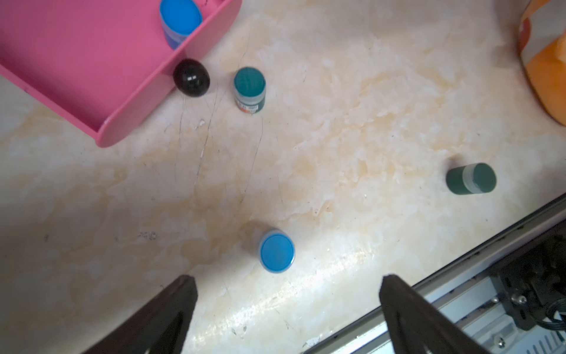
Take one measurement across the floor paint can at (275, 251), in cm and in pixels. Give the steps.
Actual size ≈ 3.2 cm
Opposite edges: (258, 251), (295, 251)
Size in pixels = 295 - 258 = 37 px
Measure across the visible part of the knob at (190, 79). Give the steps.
Actual size ≈ 2.9 cm
Opposite edges: (180, 91), (203, 66)
Size in pixels = √((203 - 180)² + (91 - 66)²) = 34 px
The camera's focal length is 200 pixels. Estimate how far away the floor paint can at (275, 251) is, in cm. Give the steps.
Distance = focal length · actual size / size in pixels = 200 · 3.2 / 37 = 17.3 cm
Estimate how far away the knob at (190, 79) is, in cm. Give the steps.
Distance = focal length · actual size / size in pixels = 200 · 2.9 / 34 = 17.1 cm
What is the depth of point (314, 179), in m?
0.23
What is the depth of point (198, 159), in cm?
21.1
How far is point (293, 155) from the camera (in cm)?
22.9
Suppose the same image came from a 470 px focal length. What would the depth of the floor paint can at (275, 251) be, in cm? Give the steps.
Distance = focal length · actual size / size in pixels = 470 · 3.2 / 37 = 40.6 cm
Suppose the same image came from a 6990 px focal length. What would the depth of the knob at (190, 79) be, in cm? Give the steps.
Distance = focal length · actual size / size in pixels = 6990 · 2.9 / 34 = 596.2 cm
